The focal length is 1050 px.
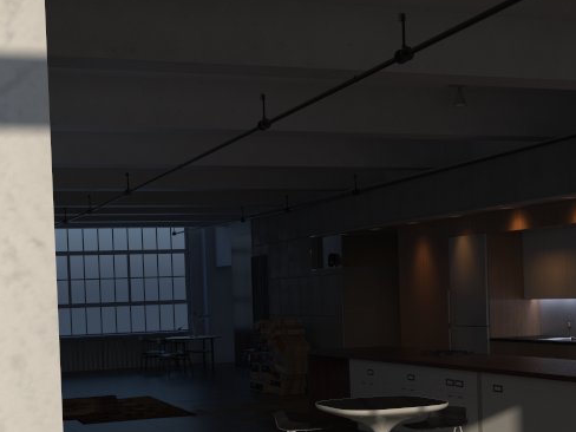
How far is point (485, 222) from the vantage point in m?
14.0

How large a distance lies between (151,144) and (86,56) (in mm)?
6112

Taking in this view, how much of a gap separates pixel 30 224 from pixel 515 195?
11.3m

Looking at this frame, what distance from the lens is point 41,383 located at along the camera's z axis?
1651 millimetres

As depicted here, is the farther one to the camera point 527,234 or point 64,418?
point 64,418

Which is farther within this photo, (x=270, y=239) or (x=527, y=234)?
(x=270, y=239)

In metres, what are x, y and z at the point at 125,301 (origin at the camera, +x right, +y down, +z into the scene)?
(-4.17, 2.20, 26.73)

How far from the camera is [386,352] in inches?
508

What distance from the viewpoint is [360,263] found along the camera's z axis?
57.6 ft

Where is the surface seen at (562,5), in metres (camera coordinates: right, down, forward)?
(2.20, -1.68, 8.63)

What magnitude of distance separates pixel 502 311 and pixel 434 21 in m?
6.27

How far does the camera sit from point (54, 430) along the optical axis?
1652mm

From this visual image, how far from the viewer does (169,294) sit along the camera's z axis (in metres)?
27.2

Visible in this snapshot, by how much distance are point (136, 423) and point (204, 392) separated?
4.37 meters

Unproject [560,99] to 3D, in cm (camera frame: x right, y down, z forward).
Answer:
(321, -136, 1257)

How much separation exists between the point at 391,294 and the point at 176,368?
349 inches

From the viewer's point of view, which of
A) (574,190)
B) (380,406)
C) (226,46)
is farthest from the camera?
(574,190)

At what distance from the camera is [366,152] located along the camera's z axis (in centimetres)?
1481

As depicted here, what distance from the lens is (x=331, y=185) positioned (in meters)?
17.7

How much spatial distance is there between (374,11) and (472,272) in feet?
21.2

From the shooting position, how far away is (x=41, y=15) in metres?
1.70

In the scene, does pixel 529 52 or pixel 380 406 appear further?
pixel 529 52

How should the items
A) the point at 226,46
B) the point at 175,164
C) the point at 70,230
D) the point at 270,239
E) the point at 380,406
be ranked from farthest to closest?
1. the point at 70,230
2. the point at 270,239
3. the point at 175,164
4. the point at 226,46
5. the point at 380,406
